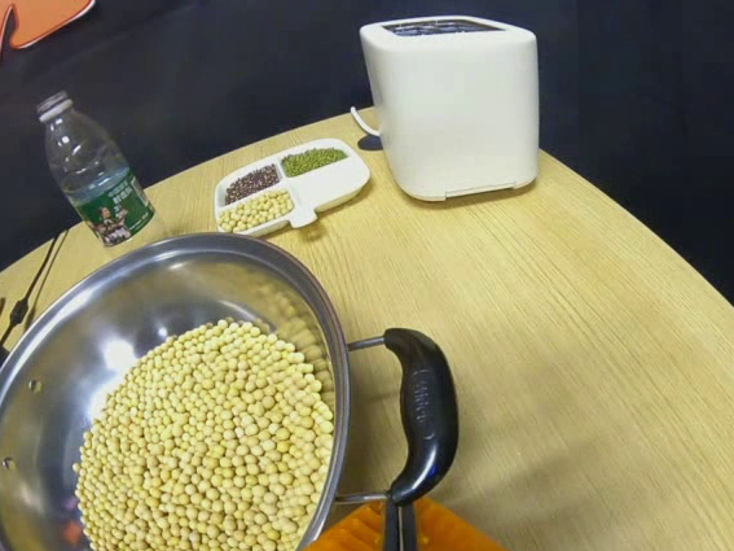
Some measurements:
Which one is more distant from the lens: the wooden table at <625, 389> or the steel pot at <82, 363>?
The steel pot.

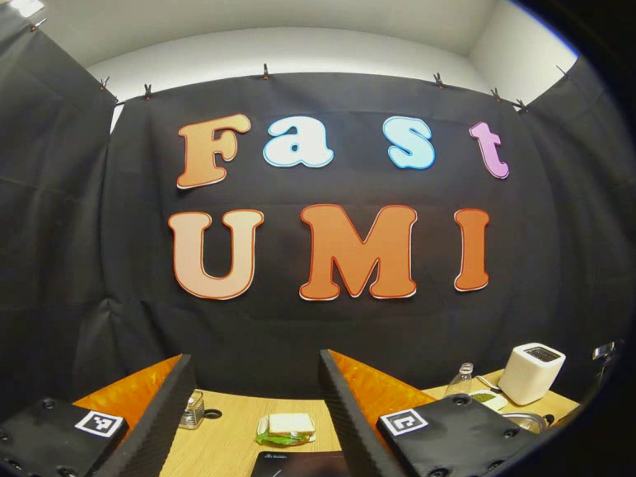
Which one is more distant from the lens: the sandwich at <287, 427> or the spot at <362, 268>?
The spot at <362, 268>.

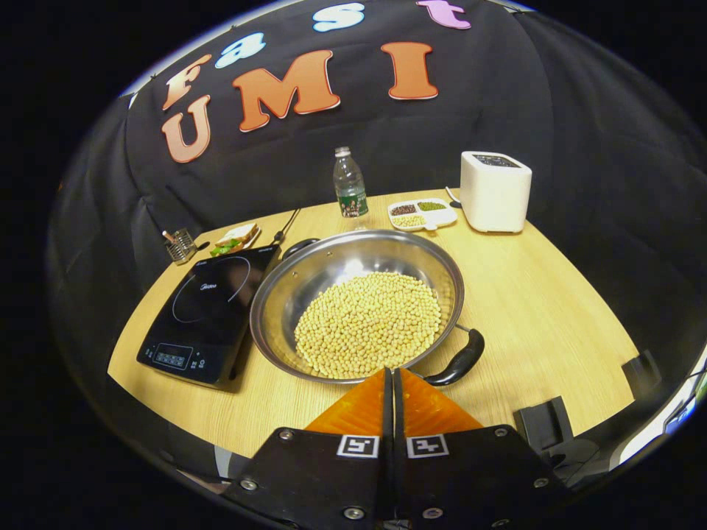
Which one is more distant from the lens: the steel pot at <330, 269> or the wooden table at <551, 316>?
The steel pot.

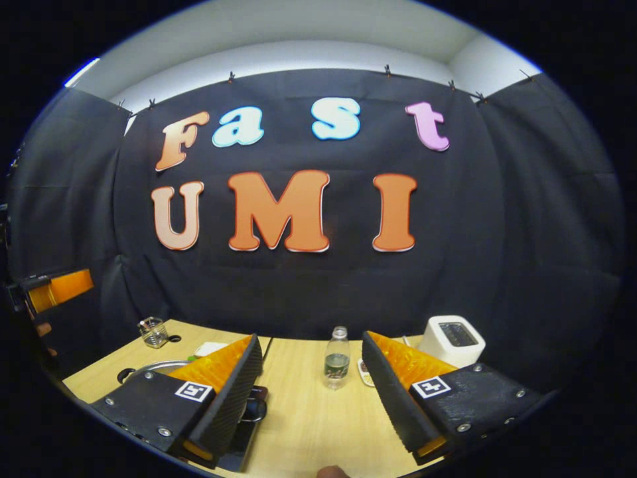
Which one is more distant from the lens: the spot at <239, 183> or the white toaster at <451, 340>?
The spot at <239, 183>.

